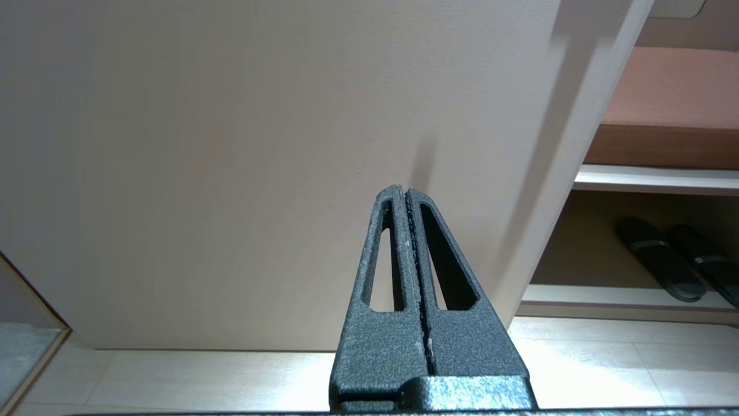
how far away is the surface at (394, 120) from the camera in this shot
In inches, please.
About 19.2 inches
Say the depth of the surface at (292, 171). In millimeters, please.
About 535 millimeters
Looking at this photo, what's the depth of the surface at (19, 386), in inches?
About 30.6 inches
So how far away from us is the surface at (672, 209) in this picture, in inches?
About 44.6 inches
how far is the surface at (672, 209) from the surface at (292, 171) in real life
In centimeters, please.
About 120.1 centimeters
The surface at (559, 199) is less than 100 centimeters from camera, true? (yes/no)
Yes
